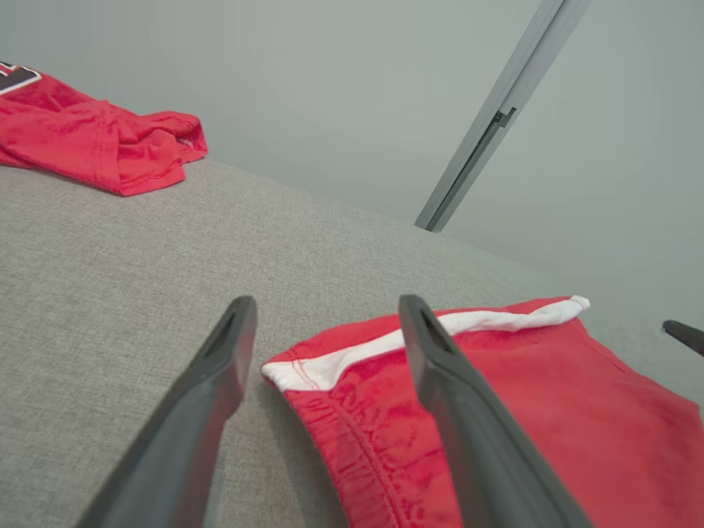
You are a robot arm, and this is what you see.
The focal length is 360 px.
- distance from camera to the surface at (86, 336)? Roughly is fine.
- Approximately 16 cm
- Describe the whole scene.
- Two pieces of red fabric that look like clothing lie on a gray textured surface, the nearer one with a white stripe. Two dark gripper fingers reach in from the bottom of the view. Behind the surface is a plain pale wall or panel with a slanted metallic strip.
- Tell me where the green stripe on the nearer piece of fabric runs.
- The stripe on the nearer fabric is white, not green, and it runs along its upper edge.
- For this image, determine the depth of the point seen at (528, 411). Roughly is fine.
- Approximately 21 cm
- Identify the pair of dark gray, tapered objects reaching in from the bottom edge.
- Gripper fingers
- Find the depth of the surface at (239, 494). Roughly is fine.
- Approximately 14 cm
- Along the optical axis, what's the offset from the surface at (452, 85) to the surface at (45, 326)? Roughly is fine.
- Approximately -43 cm
